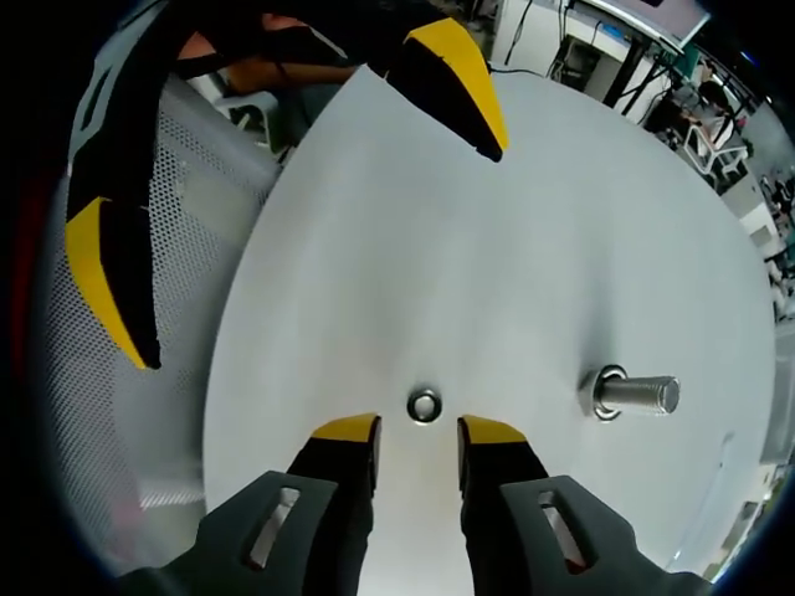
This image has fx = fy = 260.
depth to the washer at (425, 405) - 13.5 centimetres.
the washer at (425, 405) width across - 1.9 centimetres.
